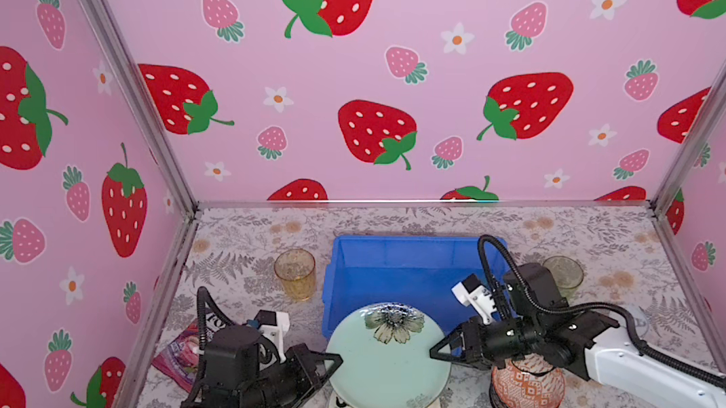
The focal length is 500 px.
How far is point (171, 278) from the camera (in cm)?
115.5
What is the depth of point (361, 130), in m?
1.118
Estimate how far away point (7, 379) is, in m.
0.703
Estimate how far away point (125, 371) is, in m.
1.000
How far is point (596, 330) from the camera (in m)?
0.623
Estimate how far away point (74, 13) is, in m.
0.853
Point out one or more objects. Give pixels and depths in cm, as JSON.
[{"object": "amber glass cup", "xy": [296, 276], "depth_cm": 97.7}, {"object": "purple snack packet", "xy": [179, 360], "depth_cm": 94.8}]
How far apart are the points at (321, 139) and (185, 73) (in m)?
0.307
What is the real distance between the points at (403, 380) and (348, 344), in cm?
11.0
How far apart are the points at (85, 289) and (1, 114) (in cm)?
31.1
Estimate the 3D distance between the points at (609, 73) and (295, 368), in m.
0.848
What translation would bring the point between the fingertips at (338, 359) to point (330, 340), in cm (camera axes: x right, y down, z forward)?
-1.5, -2.8, 1.3
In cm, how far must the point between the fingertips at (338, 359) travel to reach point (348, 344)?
3.6
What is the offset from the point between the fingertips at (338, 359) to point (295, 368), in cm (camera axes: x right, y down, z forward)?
-5.0, -0.7, -9.0
